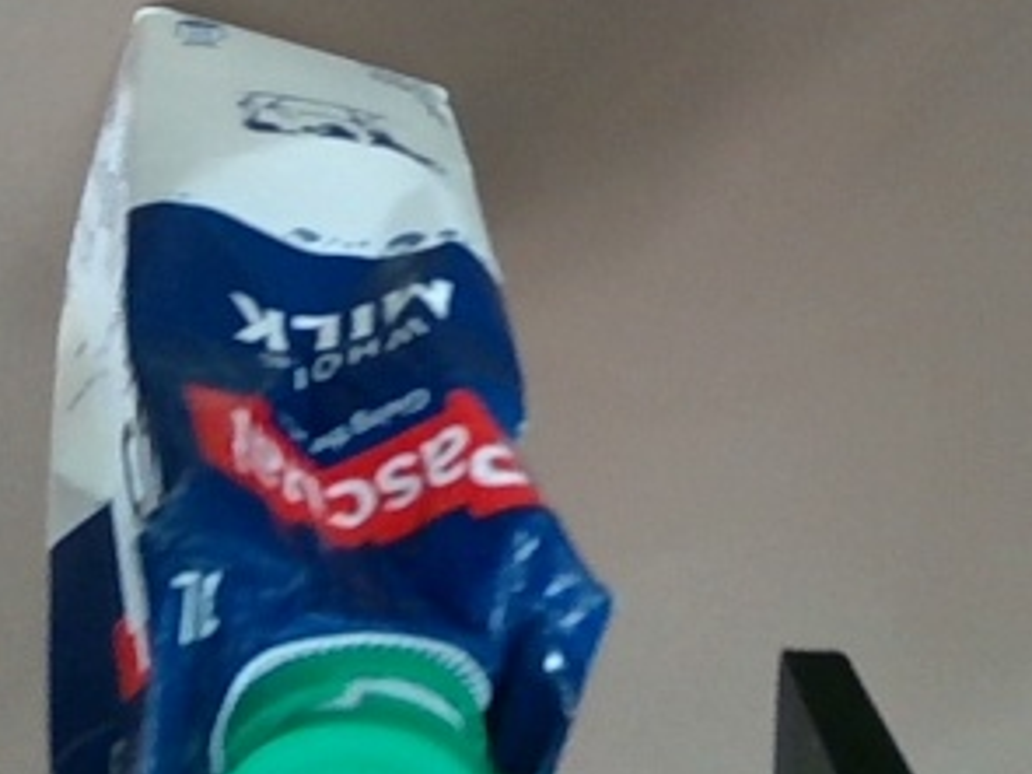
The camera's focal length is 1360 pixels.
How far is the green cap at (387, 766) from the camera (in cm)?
15.3
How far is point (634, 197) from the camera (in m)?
0.347
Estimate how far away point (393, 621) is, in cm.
15.7
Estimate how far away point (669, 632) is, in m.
0.412
